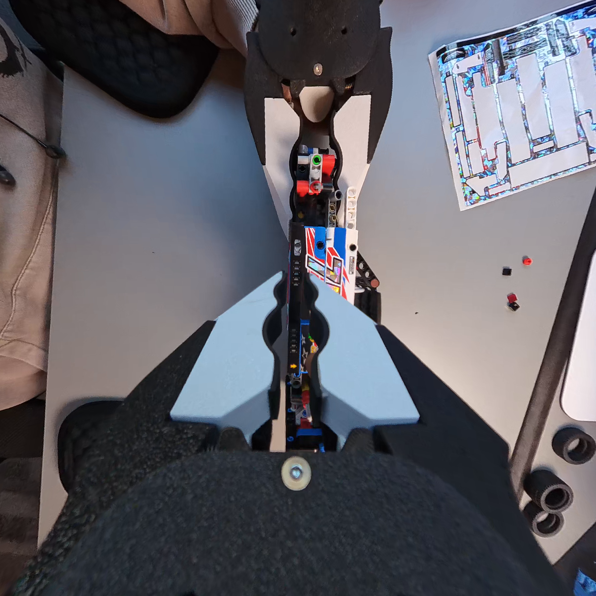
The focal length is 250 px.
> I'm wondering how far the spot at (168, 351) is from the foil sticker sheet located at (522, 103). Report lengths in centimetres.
Roughly 47.5 cm.
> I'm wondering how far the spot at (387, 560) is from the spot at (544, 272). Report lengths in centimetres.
Roughly 37.8 cm.
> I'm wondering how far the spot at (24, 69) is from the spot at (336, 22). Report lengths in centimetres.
Roughly 28.8 cm.
